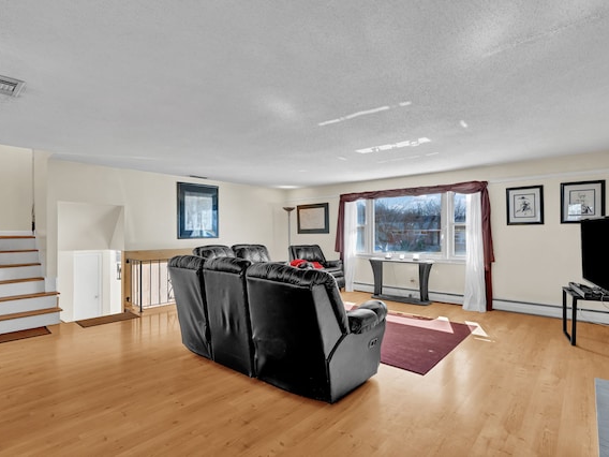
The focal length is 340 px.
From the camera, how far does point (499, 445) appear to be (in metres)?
2.05

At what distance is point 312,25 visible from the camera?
1.76 meters

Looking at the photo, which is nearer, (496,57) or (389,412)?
(496,57)

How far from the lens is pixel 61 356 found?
377cm

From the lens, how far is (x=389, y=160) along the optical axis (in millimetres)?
5058

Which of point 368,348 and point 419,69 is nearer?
point 419,69

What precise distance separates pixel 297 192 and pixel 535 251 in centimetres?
528

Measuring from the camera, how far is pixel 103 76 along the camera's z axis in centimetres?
242

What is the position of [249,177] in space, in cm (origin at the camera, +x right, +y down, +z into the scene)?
(-109, -102, 679)

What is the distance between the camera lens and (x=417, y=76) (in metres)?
2.33

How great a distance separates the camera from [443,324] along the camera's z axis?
4736mm

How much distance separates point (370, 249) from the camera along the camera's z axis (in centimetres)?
723

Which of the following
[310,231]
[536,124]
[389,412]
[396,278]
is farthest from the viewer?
[310,231]

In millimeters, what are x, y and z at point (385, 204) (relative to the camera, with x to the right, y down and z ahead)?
(1706, -507, 7000)

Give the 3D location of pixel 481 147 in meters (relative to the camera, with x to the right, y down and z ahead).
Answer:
(2.29, -1.04, 4.25)

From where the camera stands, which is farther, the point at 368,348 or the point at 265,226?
the point at 265,226

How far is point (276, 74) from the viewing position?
2338mm

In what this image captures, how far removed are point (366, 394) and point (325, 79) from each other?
2.50 meters

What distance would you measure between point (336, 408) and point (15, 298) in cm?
471

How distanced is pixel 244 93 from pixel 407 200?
4756 millimetres

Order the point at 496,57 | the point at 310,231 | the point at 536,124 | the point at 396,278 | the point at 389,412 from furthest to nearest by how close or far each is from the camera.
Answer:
the point at 310,231 > the point at 396,278 > the point at 536,124 > the point at 389,412 > the point at 496,57

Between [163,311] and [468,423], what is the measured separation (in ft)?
16.1

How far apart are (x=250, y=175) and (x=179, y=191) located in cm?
147
